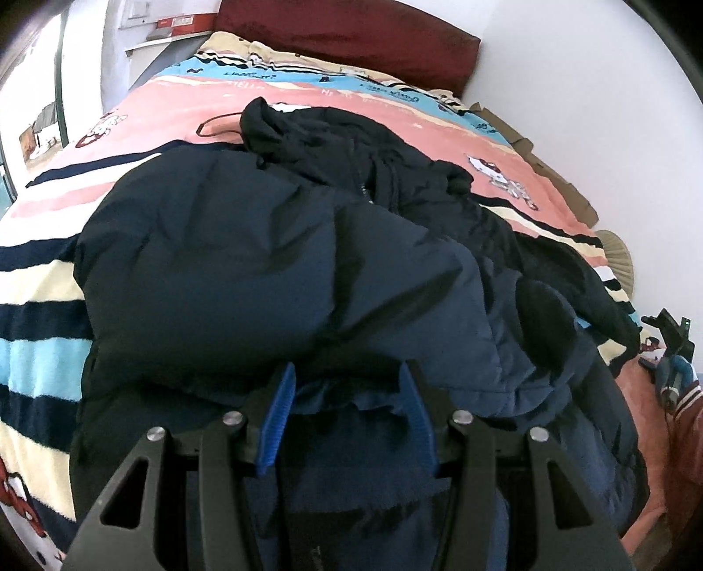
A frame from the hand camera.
What depth does the camera see the spot at pixel column 306, row 145 at?
A. 28cm
B. 62cm
C. 13cm
Answer: A
Measure the straight-line distance from the spot at pixel column 508, row 158 to the spot at pixel column 465, row 79.
A. 28cm
B. 150cm
C. 48cm
D. 85cm
Answer: D
Note to self: check how much farther the spot at pixel column 465, row 79 is from the camera than the spot at pixel column 161, row 302.
A. 54cm
B. 102cm
Answer: B
I'm checking: the spot at pixel column 495, row 193 further than 30cm from the camera?
A. Yes
B. No
Answer: A
